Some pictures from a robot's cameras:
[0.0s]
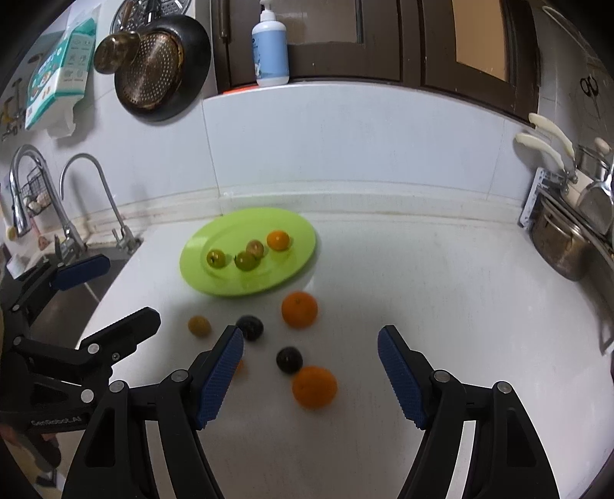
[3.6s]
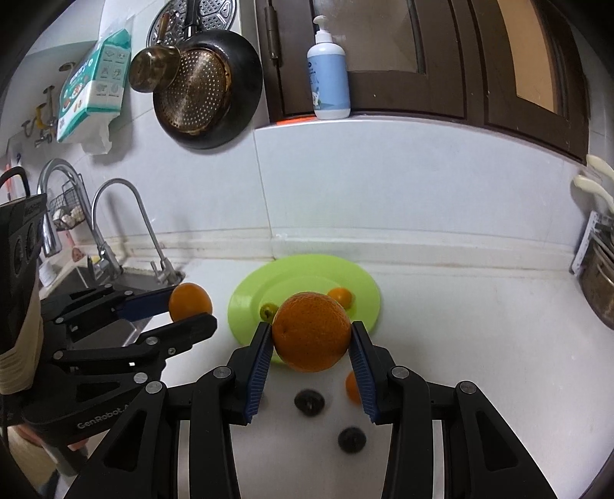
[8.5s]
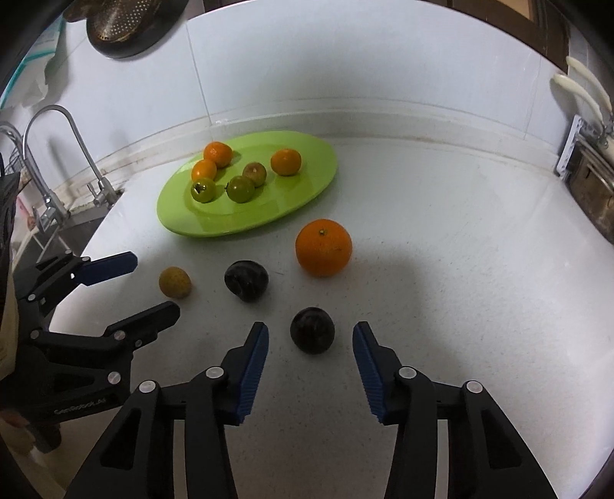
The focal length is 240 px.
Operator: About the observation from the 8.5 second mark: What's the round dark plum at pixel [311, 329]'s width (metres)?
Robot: The round dark plum at pixel [311, 329]: about 0.027 m.
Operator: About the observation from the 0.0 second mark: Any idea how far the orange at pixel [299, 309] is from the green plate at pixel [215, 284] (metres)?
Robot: About 0.131 m, straight-line.
